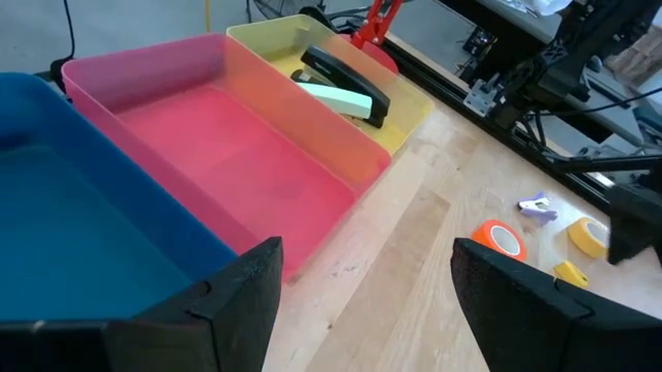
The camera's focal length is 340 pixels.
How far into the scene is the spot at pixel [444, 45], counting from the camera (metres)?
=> 3.510 m
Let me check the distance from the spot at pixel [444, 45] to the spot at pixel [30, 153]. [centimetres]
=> 382.9 cm
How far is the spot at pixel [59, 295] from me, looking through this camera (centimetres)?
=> 22.5 cm
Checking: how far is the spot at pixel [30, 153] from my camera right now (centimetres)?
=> 27.9 cm
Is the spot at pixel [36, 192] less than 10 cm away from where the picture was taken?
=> no
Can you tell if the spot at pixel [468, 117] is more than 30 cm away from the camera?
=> yes
